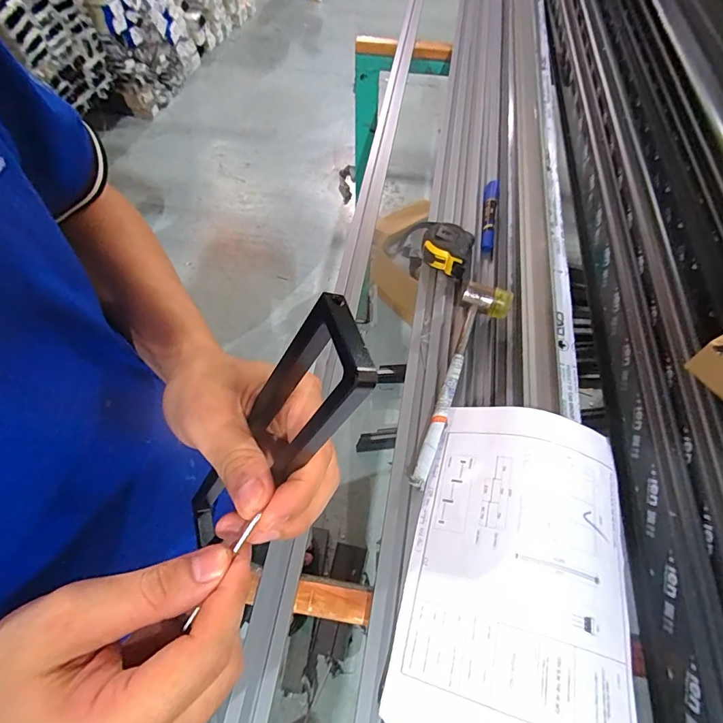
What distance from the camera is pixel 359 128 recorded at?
1156 mm

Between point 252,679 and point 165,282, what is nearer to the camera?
point 165,282

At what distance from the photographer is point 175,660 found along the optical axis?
16.1cm

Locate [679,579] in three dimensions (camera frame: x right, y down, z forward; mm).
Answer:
(275, 189, 370)

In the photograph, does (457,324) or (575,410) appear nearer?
(575,410)

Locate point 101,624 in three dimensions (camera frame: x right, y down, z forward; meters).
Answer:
(-0.103, 0.104, 0.169)

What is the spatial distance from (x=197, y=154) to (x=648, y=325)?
2.106 meters

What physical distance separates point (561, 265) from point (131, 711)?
622 millimetres

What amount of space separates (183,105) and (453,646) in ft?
8.351

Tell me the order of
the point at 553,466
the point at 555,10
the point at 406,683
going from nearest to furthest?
the point at 406,683 → the point at 553,466 → the point at 555,10

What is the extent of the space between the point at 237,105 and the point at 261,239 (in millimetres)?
893

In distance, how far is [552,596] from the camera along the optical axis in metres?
0.365

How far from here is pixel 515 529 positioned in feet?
1.305

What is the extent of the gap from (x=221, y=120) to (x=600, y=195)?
2.053 metres

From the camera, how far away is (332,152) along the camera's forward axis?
207.3 cm

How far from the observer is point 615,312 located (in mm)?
527

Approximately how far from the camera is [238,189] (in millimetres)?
1922

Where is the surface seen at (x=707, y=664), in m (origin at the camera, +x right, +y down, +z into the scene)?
(0.269, 0.235, 0.333)

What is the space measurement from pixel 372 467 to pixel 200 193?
1.491 m

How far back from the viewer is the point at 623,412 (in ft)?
1.581

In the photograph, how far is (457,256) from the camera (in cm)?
57.7

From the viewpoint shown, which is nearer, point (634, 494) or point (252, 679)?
point (252, 679)

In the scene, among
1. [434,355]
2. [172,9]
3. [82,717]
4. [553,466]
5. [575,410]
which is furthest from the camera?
[172,9]
